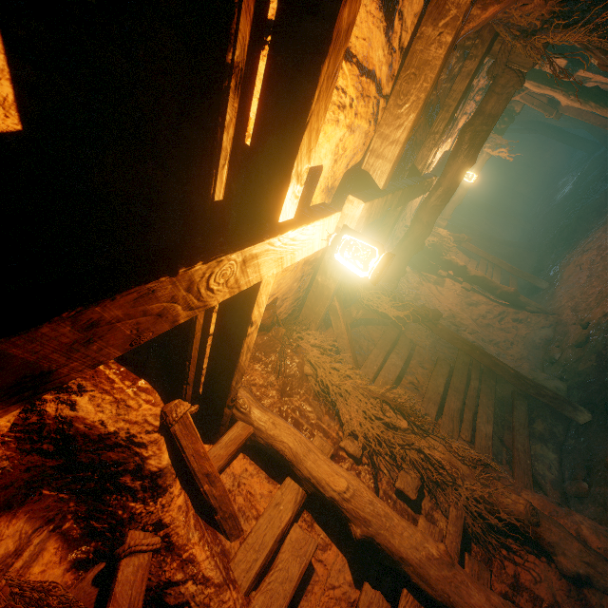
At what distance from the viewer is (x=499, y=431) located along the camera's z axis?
16.5ft

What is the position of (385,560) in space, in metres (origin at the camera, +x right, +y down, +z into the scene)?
(0.70, 2.20, 2.62)

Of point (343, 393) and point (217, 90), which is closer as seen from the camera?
point (217, 90)

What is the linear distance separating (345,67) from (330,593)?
4084mm

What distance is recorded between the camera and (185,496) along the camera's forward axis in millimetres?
2293

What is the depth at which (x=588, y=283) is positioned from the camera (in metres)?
7.44

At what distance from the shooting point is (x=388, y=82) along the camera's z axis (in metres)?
2.50

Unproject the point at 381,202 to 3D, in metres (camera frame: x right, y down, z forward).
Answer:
(0.74, -0.97, 2.90)

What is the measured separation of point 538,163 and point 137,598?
84.3 ft

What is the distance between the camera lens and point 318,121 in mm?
1378

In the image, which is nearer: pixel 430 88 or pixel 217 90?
pixel 217 90

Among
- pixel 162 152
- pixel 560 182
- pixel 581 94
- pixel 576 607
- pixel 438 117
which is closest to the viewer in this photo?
pixel 162 152

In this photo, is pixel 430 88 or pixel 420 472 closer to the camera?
pixel 430 88

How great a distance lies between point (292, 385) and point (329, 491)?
1249 millimetres

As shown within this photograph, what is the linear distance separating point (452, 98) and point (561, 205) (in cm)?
1387

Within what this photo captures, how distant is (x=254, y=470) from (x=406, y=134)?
136 inches

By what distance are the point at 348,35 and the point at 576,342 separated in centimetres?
741

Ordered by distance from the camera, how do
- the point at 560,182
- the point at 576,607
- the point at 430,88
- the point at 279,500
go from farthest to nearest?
the point at 560,182 → the point at 576,607 → the point at 279,500 → the point at 430,88

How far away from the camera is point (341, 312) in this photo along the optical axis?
4316 mm

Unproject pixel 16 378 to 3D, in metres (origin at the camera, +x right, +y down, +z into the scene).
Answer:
(-0.73, 0.19, 0.78)

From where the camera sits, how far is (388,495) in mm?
3369

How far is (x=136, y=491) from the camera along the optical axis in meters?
2.04

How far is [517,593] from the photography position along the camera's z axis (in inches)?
120
